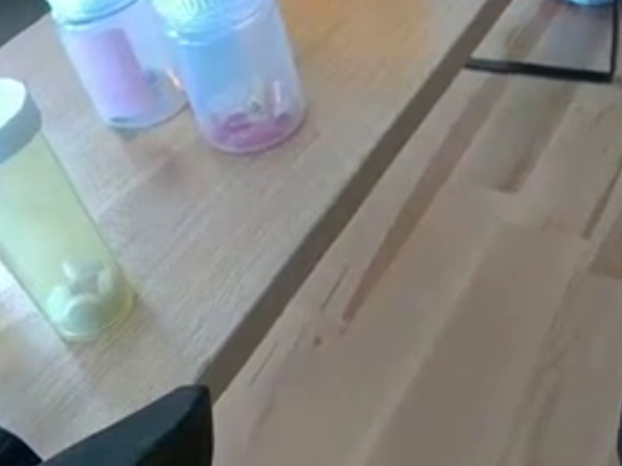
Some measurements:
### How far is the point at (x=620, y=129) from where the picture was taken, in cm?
~42.9 cm

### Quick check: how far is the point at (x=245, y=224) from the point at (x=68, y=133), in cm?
~9.3 cm

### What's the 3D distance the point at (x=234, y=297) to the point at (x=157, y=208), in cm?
~4.9 cm

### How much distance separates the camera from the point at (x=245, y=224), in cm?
~21.1 cm

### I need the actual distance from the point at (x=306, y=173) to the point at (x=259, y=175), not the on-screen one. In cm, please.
~1.5 cm

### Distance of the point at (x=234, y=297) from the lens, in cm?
~19.2 cm

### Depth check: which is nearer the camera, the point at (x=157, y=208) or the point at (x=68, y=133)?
The point at (x=157, y=208)

